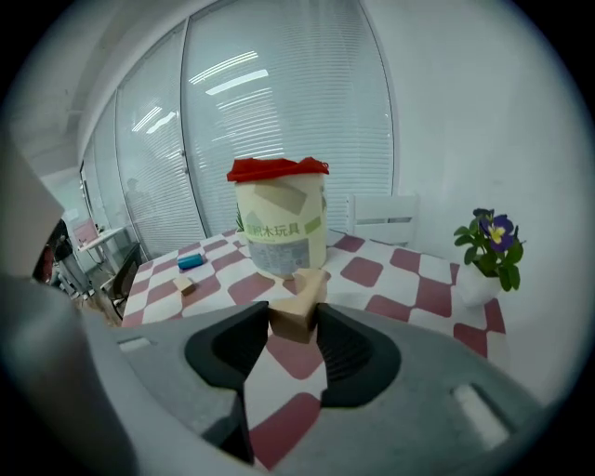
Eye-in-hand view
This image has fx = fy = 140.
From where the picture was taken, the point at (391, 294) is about 19.8 cm away.
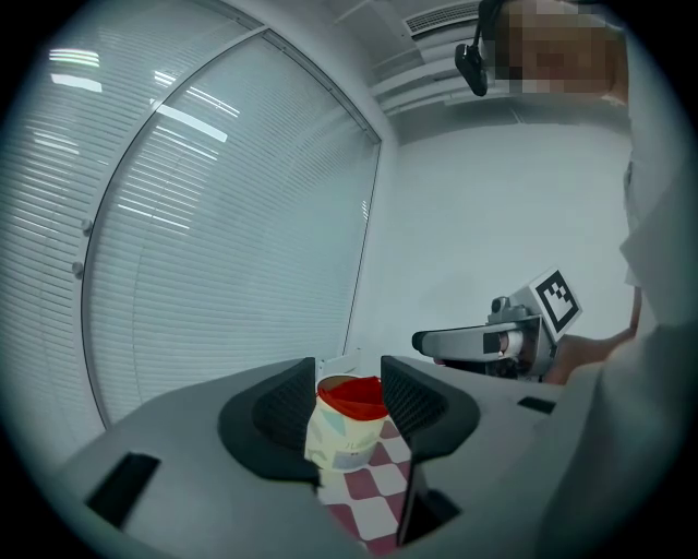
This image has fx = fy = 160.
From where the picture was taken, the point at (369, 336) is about 105.3 cm away.
